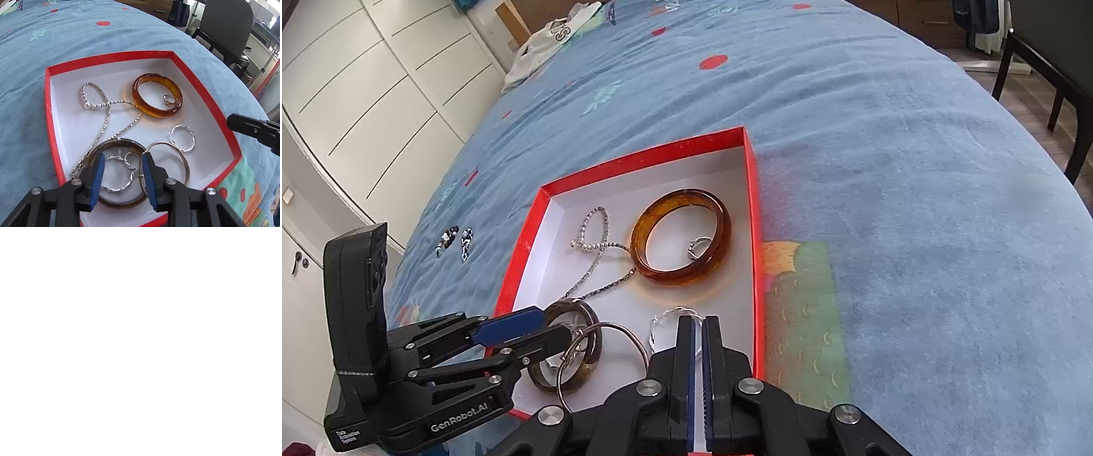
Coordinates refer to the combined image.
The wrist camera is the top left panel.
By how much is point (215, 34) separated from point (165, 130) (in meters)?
0.996

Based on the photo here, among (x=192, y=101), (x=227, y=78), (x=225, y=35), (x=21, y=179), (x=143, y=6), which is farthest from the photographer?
(x=143, y=6)

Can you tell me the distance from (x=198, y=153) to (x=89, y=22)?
435 mm

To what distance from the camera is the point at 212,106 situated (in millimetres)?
178

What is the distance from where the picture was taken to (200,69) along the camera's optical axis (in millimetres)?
267

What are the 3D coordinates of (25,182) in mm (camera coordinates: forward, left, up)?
(93, 119, -73)

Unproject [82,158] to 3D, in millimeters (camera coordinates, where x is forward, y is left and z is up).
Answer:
(129, 60, -47)

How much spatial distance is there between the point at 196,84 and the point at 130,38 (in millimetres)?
193

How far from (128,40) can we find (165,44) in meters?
0.090

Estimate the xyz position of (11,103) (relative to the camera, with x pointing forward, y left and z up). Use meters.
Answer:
(0.136, 0.189, 0.019)

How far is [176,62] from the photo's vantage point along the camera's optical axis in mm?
216

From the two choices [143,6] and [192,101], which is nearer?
[192,101]

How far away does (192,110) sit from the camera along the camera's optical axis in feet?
0.660

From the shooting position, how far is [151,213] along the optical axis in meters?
0.113

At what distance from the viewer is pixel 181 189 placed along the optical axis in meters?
0.069

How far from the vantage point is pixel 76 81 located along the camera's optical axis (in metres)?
0.181

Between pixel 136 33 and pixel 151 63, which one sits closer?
pixel 151 63

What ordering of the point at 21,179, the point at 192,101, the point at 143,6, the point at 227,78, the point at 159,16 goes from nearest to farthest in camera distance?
the point at 21,179 < the point at 192,101 < the point at 227,78 < the point at 143,6 < the point at 159,16

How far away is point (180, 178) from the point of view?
144 mm

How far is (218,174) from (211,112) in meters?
0.088

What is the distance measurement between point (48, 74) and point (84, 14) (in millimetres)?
429

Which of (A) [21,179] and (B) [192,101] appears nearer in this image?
(A) [21,179]

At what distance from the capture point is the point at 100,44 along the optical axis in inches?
9.93
